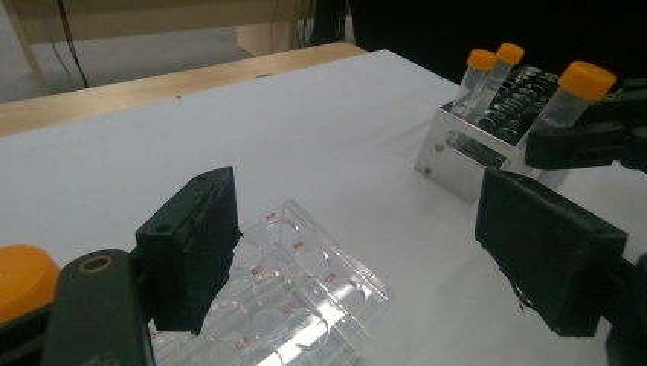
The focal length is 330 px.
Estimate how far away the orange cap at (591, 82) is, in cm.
14.3
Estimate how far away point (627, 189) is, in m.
0.38
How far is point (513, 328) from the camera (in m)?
0.23
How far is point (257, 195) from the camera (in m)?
0.29
